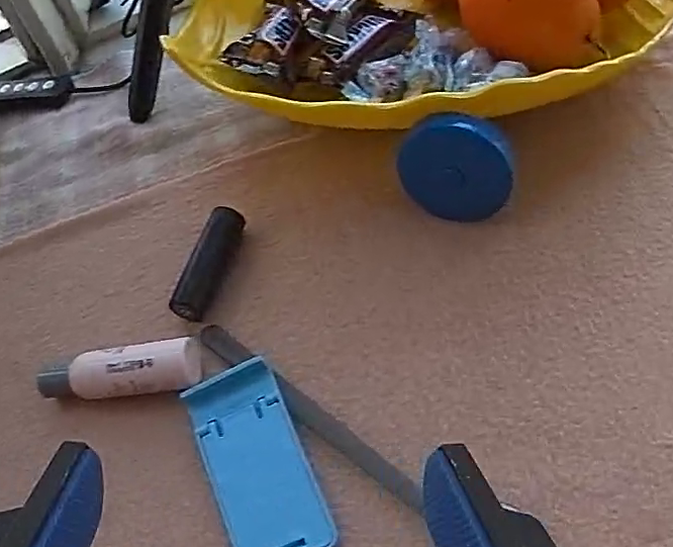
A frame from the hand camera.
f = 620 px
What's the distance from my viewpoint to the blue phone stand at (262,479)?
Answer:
The camera is 214 millimetres from the blue phone stand at (262,479).
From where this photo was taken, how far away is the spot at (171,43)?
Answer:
About 285 millimetres from the camera.
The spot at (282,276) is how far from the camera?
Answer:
Estimated at 269 millimetres.
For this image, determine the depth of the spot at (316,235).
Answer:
About 279 millimetres from the camera.
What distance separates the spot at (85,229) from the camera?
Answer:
That's 307 millimetres.
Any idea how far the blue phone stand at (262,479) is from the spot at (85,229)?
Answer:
Close to 171 millimetres.
